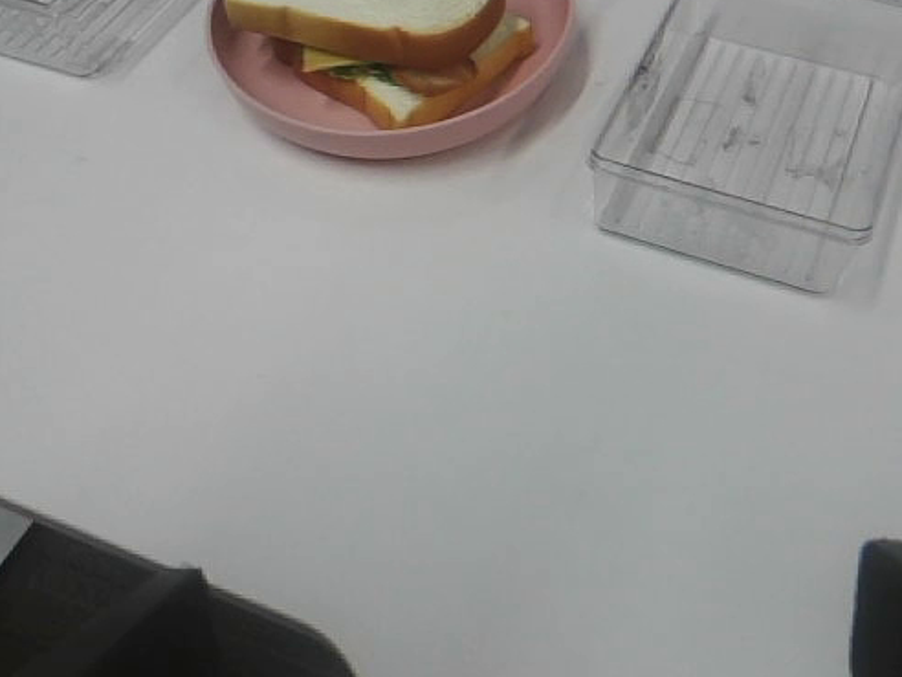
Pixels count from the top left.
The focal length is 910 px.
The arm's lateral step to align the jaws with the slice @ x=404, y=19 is 51 mm left.
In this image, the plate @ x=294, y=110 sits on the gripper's left.
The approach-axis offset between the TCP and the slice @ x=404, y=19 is 402 mm.
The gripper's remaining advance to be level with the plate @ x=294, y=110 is 423 mm.
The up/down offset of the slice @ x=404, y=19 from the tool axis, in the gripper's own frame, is 76 mm up.
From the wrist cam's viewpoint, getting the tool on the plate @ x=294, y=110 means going up.
